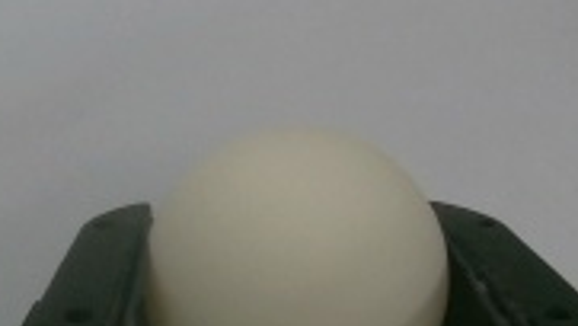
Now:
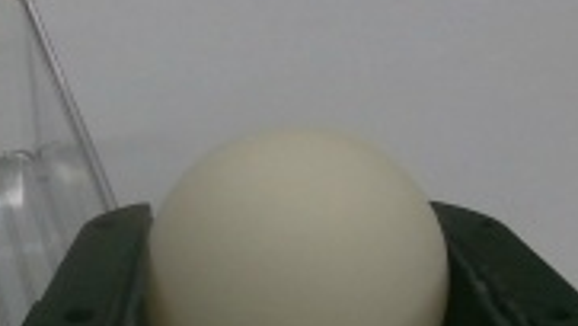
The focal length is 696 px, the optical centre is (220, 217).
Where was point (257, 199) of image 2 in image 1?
moved
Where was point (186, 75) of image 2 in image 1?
out of view
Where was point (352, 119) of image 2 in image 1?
[73, 98]
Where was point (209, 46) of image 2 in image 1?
out of view
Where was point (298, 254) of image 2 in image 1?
moved
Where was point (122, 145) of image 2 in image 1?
out of view
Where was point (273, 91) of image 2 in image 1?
out of view
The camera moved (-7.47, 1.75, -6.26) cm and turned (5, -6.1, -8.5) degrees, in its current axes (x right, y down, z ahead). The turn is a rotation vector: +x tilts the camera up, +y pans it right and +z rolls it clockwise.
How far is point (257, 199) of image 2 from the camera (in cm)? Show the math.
Same point in image 1: it moved, so can't triangulate
Estimated depth ≈ 7.4 cm
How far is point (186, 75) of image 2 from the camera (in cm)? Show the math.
Same point in image 1: out of view, so can't triangulate
Estimated depth ≈ 29.7 cm
